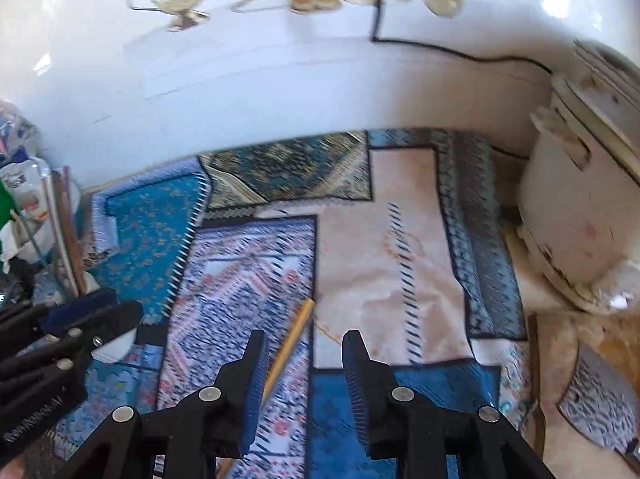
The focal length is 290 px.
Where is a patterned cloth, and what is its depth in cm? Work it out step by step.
Location: (324, 165)
Opposite edges: (282, 141), (288, 200)
Size in the image = √((288 − 282)² + (200 − 141)²) = 59 px
Physical size ≈ 8.2 cm
Depth = focal length × physical size ÷ size in the image = 290 × 8.2 ÷ 59 = 40.3 cm
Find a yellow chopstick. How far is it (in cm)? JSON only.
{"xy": [306, 309], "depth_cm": 29.3}
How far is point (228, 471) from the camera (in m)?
0.22
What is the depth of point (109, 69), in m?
0.25
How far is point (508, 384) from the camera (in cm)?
21.9
